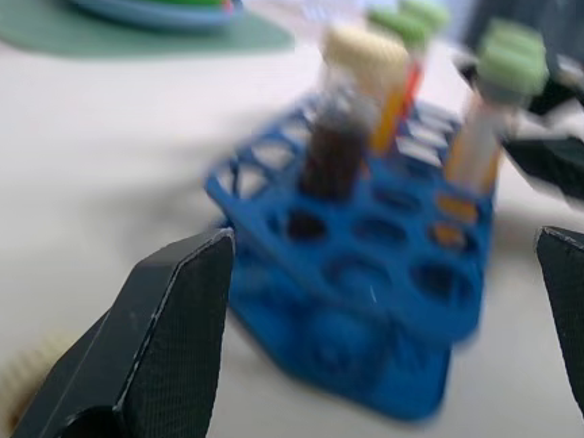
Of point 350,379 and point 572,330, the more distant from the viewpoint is point 350,379.
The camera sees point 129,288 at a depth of 3.0 inches.
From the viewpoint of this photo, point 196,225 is 11.4 inches away.
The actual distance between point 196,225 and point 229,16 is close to 13.7 inches.
